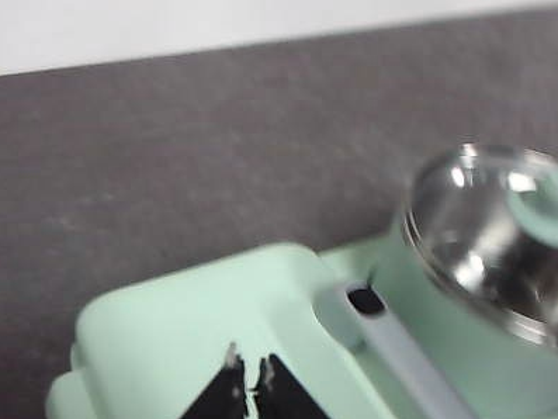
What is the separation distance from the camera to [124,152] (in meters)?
0.59

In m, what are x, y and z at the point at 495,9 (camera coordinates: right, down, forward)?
(0.319, -0.296, 0.968)

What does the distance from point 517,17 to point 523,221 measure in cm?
68.8

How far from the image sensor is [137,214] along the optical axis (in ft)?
1.77

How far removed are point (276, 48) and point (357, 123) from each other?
16.3 cm

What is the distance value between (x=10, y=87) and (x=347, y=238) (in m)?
0.37

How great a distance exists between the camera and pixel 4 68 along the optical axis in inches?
25.41

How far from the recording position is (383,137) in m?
0.68

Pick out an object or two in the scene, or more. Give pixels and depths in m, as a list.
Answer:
- flat griddle lid (187, 329): 0.362 m

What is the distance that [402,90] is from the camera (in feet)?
2.49

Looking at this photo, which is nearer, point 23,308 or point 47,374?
point 47,374

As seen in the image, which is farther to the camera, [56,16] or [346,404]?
[56,16]

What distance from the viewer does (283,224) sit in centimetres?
56.1

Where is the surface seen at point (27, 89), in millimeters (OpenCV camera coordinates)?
(-254, -121, 640)

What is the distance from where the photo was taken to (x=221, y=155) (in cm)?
61.6

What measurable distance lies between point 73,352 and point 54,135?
0.30m

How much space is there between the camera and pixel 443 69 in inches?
31.93
